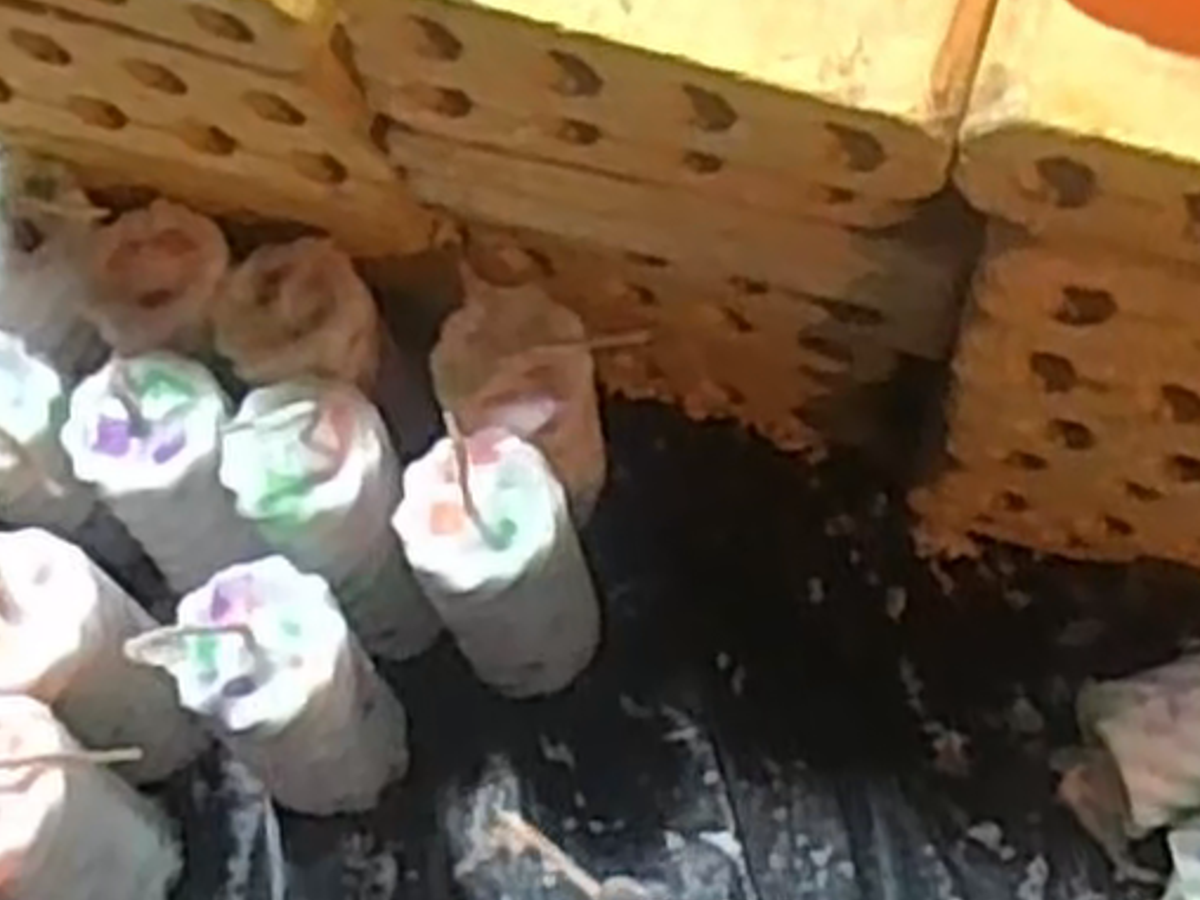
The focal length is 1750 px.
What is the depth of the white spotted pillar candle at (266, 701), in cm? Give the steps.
Endpoints: (196, 588), (393, 783)
Real size ≈ 9.0 cm
Size in the image = √((393 - 196)² + (783 - 588)²) = 277 px
Depth = focal length · real size / size in the image = 1750 · 9.0 / 277 = 56.9 cm
